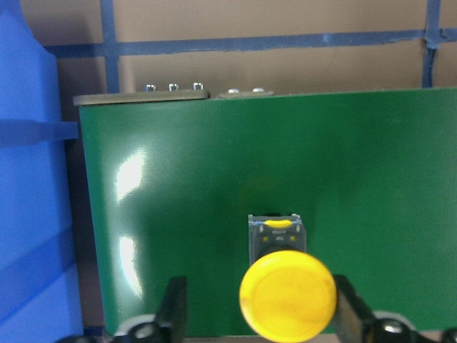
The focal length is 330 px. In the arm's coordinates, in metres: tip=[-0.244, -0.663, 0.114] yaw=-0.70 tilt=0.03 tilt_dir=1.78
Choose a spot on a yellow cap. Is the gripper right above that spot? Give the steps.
Yellow cap: pixel (288, 289)
Spot straight below the gripper: (256, 291)
Gap right in the picture ≈ 0.012 m
Gap up in the picture ≈ 0.012 m
Picture right, in the arm's axes = (cos(yaw), sin(yaw)) = (cos(-0.70), sin(-0.70)) = (0.765, -0.644)
Picture up, in the arm's axes = (-sin(yaw), cos(yaw)) = (0.644, 0.765)
Move = gap right · picture right + gap up · picture up = 0.012 · (0.765, -0.644) + 0.012 · (0.644, 0.765) = (0.017, 0.001) m
Goal = tip + move = (-0.244, -0.663) + (0.017, 0.001) = (-0.227, -0.662) m
Length of the move = √(0.017² + 0.001²) = 0.017 m
Lined up (within 0.02 m)? 0.017 < 0.02, so yes
